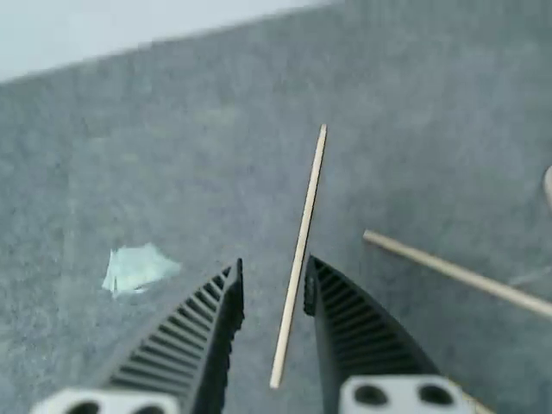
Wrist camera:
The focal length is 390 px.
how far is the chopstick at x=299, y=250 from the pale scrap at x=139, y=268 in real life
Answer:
11.9 centimetres
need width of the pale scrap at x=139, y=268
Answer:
3.6 centimetres
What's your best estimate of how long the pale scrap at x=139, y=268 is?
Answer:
5.4 centimetres
